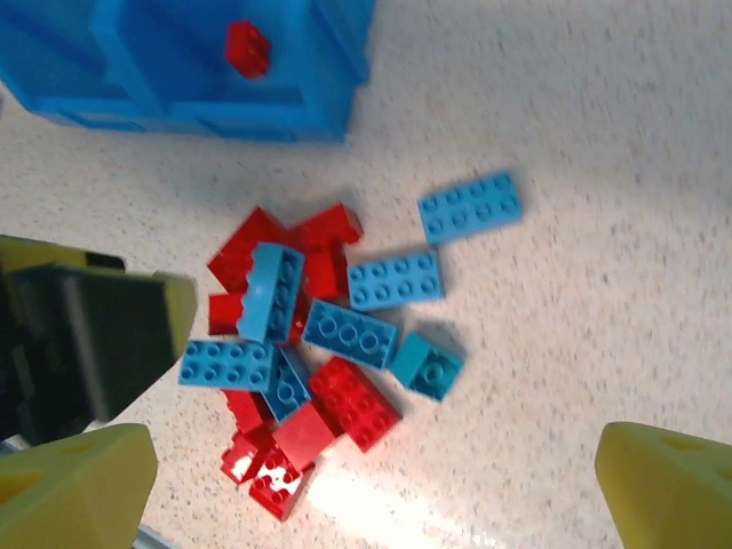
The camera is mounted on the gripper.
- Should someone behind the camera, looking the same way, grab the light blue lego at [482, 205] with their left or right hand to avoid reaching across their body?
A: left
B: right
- B
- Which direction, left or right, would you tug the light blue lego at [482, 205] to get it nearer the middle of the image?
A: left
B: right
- A
